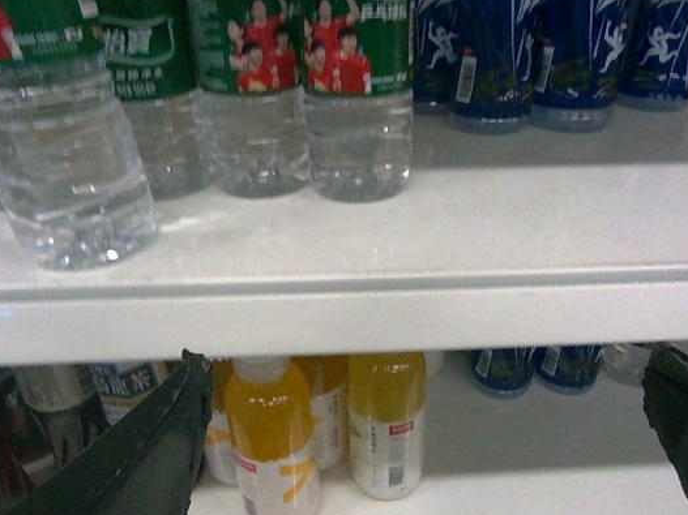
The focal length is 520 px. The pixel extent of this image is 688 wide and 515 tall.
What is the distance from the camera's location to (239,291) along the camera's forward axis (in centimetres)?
24.2

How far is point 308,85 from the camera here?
0.278m

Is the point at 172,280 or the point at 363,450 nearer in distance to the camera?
the point at 172,280

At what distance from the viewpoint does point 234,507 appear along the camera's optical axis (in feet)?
1.506

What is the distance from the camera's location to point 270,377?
14.73 inches

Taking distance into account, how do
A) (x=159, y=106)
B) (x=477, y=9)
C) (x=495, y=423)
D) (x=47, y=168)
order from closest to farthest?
1. (x=47, y=168)
2. (x=159, y=106)
3. (x=477, y=9)
4. (x=495, y=423)

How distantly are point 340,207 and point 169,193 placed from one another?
0.338 feet

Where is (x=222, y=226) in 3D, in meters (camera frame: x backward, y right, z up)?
(-0.287, -0.065, 0.017)

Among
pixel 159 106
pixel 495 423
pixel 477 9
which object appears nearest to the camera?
pixel 159 106

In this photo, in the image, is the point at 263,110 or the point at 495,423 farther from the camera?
the point at 495,423

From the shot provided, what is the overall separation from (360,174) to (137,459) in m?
0.239

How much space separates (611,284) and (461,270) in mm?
69

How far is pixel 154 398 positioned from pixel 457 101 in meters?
0.379

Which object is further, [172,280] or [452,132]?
[452,132]

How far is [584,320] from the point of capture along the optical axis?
0.237 metres

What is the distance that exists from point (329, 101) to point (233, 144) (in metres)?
0.064

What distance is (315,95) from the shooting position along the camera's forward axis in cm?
27.7

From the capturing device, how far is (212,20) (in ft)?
0.864

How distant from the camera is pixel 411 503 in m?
0.460

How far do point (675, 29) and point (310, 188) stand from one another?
353 millimetres

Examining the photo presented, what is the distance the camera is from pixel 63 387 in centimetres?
43.3

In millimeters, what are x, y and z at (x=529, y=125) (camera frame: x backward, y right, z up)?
(-431, 157, 112)

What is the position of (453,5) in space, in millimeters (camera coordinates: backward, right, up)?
(-417, 90, 207)
